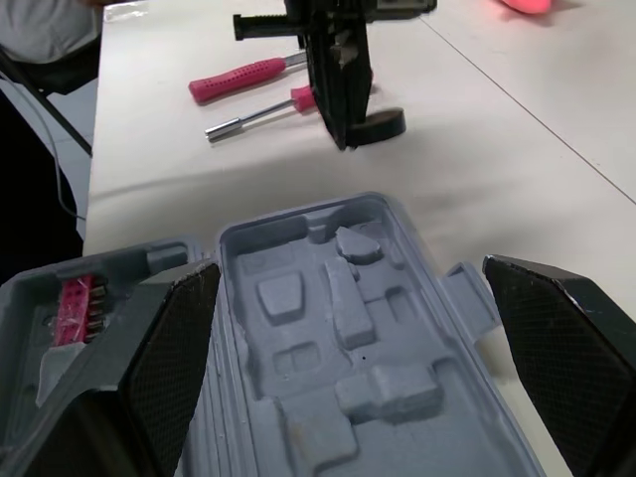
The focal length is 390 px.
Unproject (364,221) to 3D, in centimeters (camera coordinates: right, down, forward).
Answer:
(3.1, -1.3, 26.7)

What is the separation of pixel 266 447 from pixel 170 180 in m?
0.222

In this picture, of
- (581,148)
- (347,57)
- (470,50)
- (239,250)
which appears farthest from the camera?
(470,50)

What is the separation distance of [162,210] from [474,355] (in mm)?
235

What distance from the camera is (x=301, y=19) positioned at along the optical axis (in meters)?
0.214

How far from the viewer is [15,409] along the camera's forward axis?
0.656ft

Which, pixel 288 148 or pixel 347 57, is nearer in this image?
pixel 347 57

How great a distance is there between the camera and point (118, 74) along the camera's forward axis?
0.428 meters

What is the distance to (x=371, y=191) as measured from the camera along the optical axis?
291 mm

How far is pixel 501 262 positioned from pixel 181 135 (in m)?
0.324

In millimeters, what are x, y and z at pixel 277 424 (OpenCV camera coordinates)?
(-19, 87, 182)

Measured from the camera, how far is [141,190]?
310 mm

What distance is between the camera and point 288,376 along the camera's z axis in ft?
0.660

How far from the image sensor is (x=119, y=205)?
0.988 ft

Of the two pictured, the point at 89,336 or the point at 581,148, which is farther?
the point at 581,148

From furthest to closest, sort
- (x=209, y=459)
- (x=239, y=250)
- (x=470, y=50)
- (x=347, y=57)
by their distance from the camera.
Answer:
(x=470, y=50), (x=239, y=250), (x=347, y=57), (x=209, y=459)

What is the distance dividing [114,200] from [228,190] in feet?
0.298

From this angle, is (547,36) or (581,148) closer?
(581,148)

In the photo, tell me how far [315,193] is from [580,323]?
0.781 ft

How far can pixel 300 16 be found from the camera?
0.213 metres

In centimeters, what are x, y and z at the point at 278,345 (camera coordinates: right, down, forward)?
(-2.2, 5.8, 21.3)

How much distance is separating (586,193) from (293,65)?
0.301m

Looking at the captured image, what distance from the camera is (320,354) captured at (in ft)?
0.684
